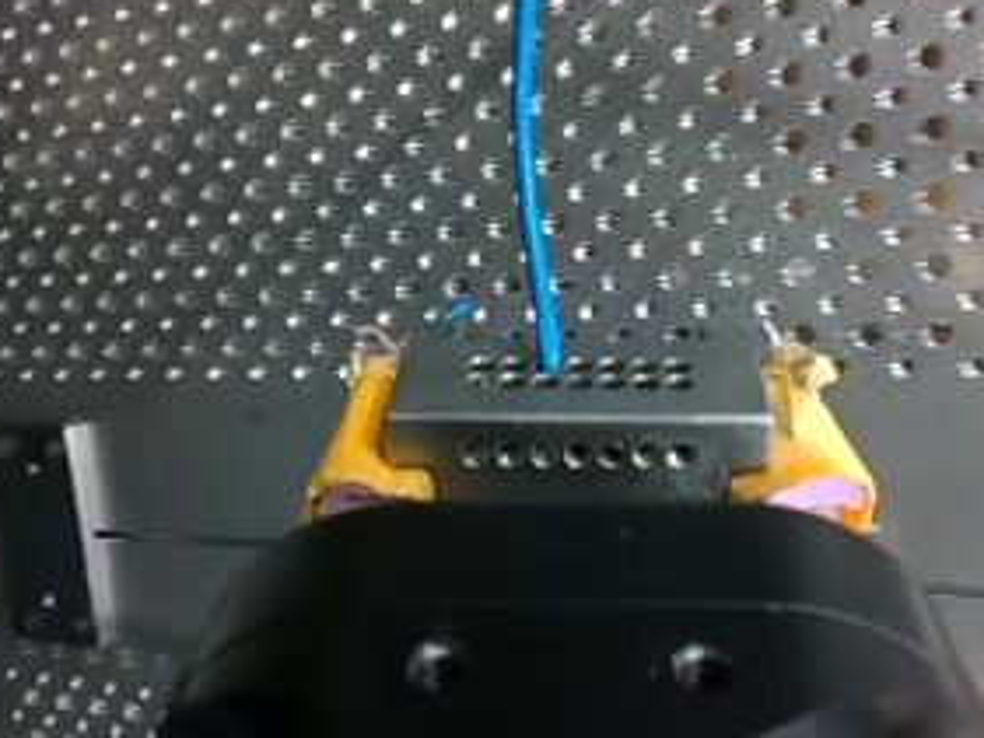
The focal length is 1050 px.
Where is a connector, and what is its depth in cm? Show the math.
Location: (632, 431)
Edge pixels: (390, 428), (768, 410)
Apparent span = sqrt((768 - 390)^2 + (428 - 410)^2) = 378 px
Real span: about 4.2 cm
Distance = focal length * real span / apparent span = 1050 * 4.2 / 378 = 11.7 cm
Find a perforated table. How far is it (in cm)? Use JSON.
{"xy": [971, 110], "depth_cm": 31.8}
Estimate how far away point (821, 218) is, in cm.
34.1
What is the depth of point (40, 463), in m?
0.476
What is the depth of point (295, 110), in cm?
40.7
